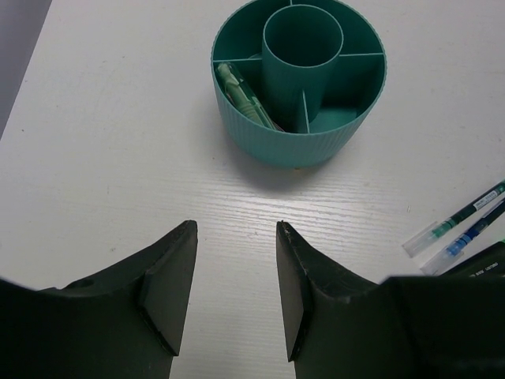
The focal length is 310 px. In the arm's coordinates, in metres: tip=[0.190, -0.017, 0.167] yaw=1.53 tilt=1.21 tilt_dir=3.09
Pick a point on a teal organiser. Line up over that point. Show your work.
Teal organiser: at (300, 146)
Going straight down, the gripper lands at: (237, 262)
Offset right in the picture ≈ 0.051 m
Offset up in the picture ≈ 0.084 m
Picture right, in the arm's axes = (cos(yaw), sin(yaw)) = (cos(1.53), sin(1.53)) = (0.041, 0.999)
Picture up, in the arm's axes = (-sin(yaw), cos(yaw)) = (-0.999, 0.041)
Move = offset right × picture right + offset up × picture up = 0.051 × (0.041, 0.999) + 0.084 × (-0.999, 0.041) = (-0.082, 0.054) m
Goal = tip + move = (0.190, -0.017) + (-0.082, 0.054) = (0.108, 0.037) m
Distance to move = √((-0.082)² + 0.054²) = 0.098 m
Lined up before moving (within 0.02 m)? 0.098 ≥ 0.02, so no
